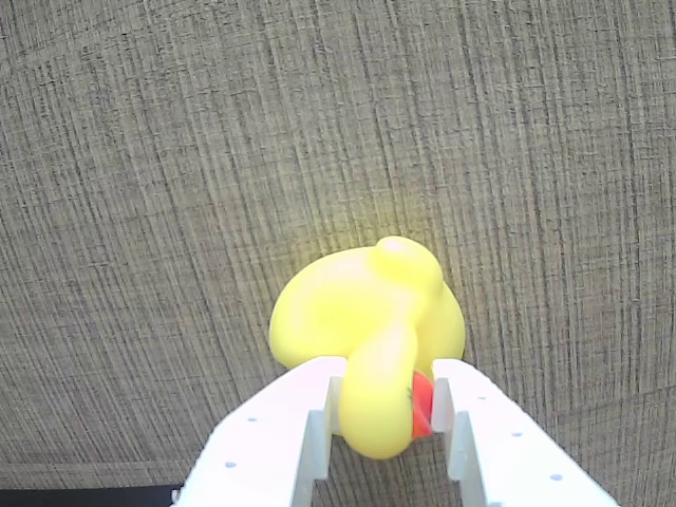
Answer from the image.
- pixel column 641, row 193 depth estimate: 10.1 cm.
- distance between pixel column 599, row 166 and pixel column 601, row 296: 2.7 cm.
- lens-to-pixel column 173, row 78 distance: 8.9 cm.
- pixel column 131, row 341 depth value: 10.8 cm.
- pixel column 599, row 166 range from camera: 9.9 cm.
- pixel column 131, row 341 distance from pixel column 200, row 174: 3.9 cm.
